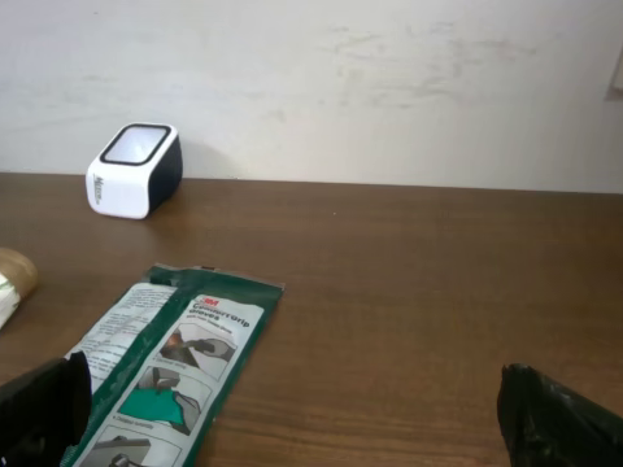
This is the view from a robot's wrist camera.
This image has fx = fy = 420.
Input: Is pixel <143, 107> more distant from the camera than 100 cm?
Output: No
